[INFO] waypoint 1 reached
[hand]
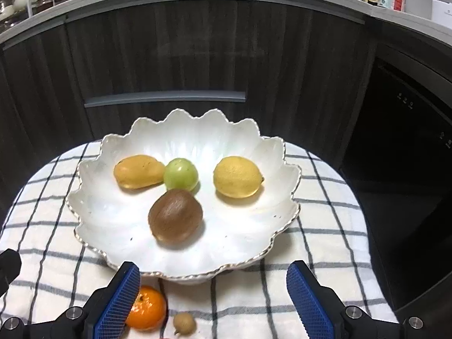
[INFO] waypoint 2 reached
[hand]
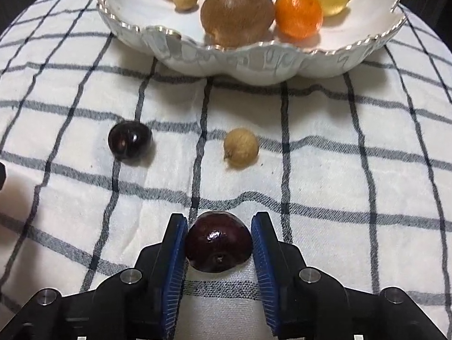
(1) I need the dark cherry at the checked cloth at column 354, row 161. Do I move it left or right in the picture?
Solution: right
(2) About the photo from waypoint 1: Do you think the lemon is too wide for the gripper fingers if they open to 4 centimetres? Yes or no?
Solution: yes
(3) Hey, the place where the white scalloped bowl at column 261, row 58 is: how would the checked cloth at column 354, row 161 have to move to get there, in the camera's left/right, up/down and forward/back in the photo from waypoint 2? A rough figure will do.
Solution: left 7 centimetres, up 6 centimetres and back 3 centimetres
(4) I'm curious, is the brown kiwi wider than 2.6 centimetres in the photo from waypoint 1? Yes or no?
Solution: yes
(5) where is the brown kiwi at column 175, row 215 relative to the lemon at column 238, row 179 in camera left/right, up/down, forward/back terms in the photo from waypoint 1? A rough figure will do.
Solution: left 7 centimetres, down 4 centimetres and back 4 centimetres
